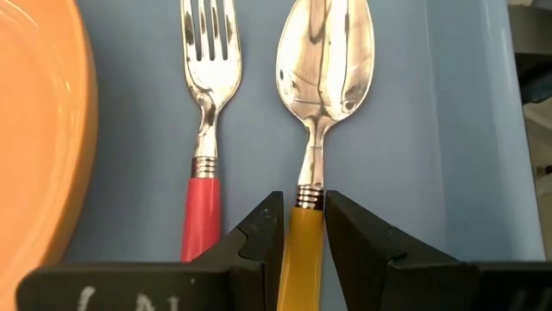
What is the depth value of the red-handled fork located at <209, 86>? -> About 12.9 centimeters.
What is the depth value of the spoon located at <323, 60>? -> About 11.8 centimeters.
What is the depth value of the spot at pixel <84, 187>? -> About 10.1 centimeters.
What is the depth value of the spot at pixel <173, 198>? -> About 12.4 centimeters.
